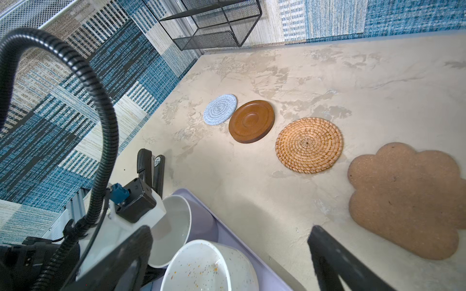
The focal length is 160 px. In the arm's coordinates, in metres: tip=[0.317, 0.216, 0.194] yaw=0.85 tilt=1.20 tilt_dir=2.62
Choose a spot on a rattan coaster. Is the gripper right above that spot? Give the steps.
Rattan coaster: pixel (309, 141)
Where the gripper would land: (289, 264)
Offset right in the image ≈ 0.076 m
Offset up in the image ≈ 0.164 m
Image right, in the arm's axes = (cos(yaw), sin(yaw)) = (cos(0.85), sin(0.85)) = (0.660, 0.751)
Image up, in the arm's axes = (-sin(yaw), cos(yaw)) = (-0.751, 0.660)
Move = offset right × image right + offset up × image up = 0.076 × (0.660, 0.751) + 0.164 × (-0.751, 0.660) = (-0.073, 0.165) m
Goal = tip + move = (0.317, 0.216) + (-0.073, 0.165) = (0.244, 0.381) m
Distance to move = √((-0.073)² + 0.165²) = 0.180 m
Lined up (within 0.02 m)? 0.180 ≥ 0.02, so no
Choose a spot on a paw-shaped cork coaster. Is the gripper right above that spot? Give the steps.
Paw-shaped cork coaster: pixel (408, 199)
Where the gripper would land: (289, 264)
Offset right in the image ≈ 0.153 m
Offset up in the image ≈ 0.052 m
Image right, in the arm's axes = (cos(yaw), sin(yaw)) = (cos(0.85), sin(0.85)) = (0.660, 0.751)
Image up, in the arm's axes = (-sin(yaw), cos(yaw)) = (-0.751, 0.660)
Move = offset right × image right + offset up × image up = 0.153 × (0.660, 0.751) + 0.052 × (-0.751, 0.660) = (0.062, 0.149) m
Goal = tip + move = (0.317, 0.216) + (0.062, 0.149) = (0.379, 0.365) m
Distance to move = √(0.062² + 0.149²) = 0.161 m
Lined up (within 0.02 m)? 0.161 ≥ 0.02, so no
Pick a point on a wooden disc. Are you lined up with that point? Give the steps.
Wooden disc: pixel (253, 119)
Where the gripper would land: (289, 264)
Offset right in the image ≈ -0.019 m
Offset up in the image ≈ 0.256 m
Image right, in the arm's axes = (cos(yaw), sin(yaw)) = (cos(0.85), sin(0.85)) = (0.660, 0.751)
Image up, in the arm's axes = (-sin(yaw), cos(yaw)) = (-0.751, 0.660)
Move = offset right × image right + offset up × image up = -0.019 × (0.660, 0.751) + 0.256 × (-0.751, 0.660) = (-0.205, 0.155) m
Goal = tip + move = (0.317, 0.216) + (-0.205, 0.155) = (0.112, 0.371) m
Distance to move = √((-0.205)² + 0.155²) = 0.257 m
Lined up (within 0.02 m)? 0.257 ≥ 0.02, so no
